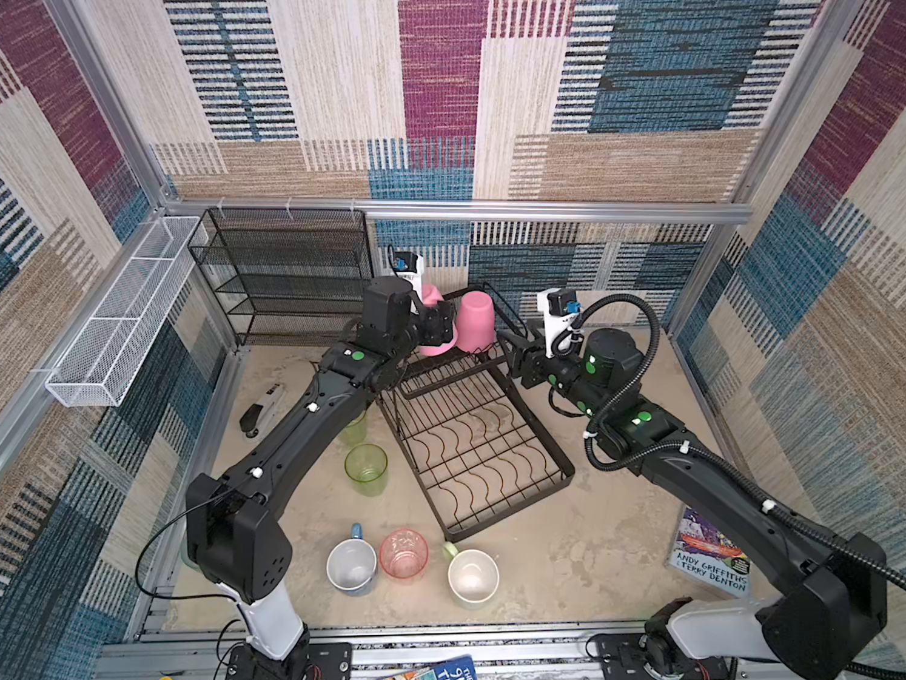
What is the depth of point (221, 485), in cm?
46.1
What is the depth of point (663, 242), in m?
1.08
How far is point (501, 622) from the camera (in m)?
0.81
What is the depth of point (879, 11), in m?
0.68
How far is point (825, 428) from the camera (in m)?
0.79
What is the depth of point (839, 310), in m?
0.75
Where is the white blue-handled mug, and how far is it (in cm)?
(351, 563), 82.9 cm
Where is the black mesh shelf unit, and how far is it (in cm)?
(237, 249), 104.9 cm
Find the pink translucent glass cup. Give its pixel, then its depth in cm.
(404, 552), 86.2 cm
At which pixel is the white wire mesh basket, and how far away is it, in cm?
(111, 340), 75.1 cm
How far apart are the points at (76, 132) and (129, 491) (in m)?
0.61
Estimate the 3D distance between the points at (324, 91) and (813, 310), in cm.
94.0
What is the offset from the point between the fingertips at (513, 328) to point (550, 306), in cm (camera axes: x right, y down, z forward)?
3.1, -1.8, -11.4
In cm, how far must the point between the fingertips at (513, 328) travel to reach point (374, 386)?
27.1
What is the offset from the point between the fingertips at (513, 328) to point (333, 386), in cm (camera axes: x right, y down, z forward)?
-24.9, 9.0, -18.7
